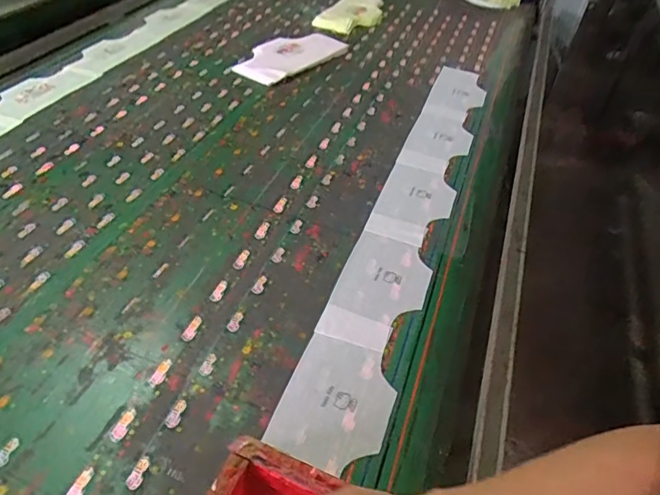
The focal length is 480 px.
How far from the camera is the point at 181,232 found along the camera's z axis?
82.0cm

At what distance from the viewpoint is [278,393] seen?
0.627 metres

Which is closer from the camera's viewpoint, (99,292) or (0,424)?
(0,424)

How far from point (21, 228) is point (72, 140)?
0.260 m

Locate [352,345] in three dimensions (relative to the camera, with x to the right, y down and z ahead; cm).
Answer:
(3.2, 13.8, 68.2)

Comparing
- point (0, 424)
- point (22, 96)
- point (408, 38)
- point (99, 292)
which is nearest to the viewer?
point (0, 424)

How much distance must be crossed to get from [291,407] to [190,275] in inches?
10.75

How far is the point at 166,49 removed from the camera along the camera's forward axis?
126.3 centimetres

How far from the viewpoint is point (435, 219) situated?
87.3cm

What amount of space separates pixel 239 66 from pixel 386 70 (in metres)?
0.383

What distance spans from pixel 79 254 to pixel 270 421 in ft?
1.384

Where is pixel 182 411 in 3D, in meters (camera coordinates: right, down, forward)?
(-0.183, 0.203, 0.600)

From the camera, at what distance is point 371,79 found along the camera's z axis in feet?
4.034

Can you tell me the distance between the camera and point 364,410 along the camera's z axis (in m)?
0.616

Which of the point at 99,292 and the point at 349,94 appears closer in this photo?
the point at 99,292

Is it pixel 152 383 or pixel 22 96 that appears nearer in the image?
pixel 152 383

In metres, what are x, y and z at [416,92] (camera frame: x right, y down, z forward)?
(0.212, -0.378, 1.176)

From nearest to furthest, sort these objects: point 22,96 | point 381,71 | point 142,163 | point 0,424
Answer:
1. point 0,424
2. point 142,163
3. point 22,96
4. point 381,71

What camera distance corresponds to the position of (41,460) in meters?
0.550

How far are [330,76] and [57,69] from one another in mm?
658

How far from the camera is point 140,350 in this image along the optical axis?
2.157 ft

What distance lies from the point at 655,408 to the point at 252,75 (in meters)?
1.868

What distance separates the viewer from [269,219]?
85.0 cm
